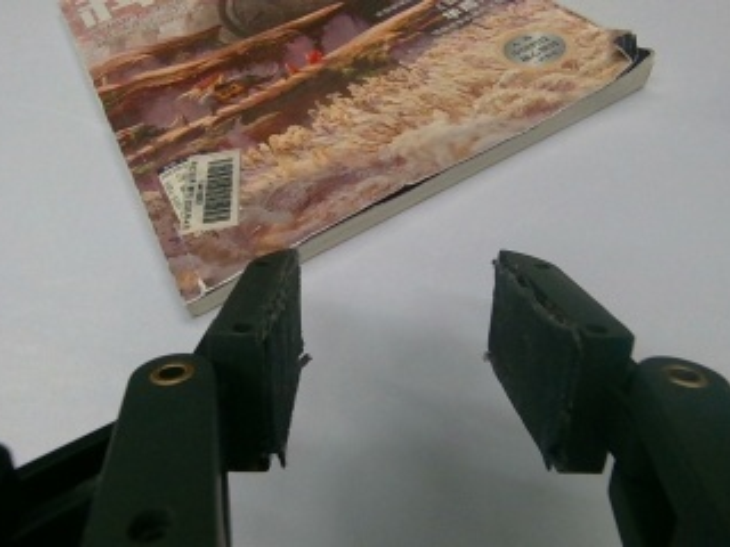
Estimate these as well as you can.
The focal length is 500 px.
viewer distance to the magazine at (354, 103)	19 cm.
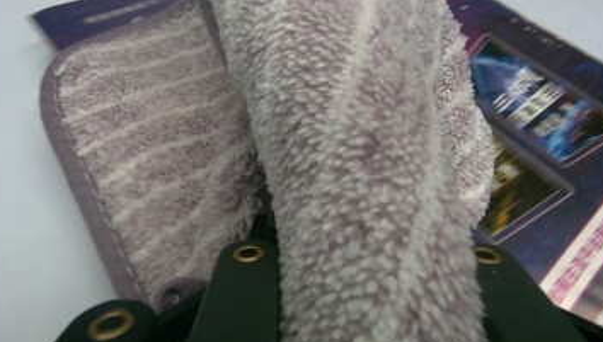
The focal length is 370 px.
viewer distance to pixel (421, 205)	6 cm.
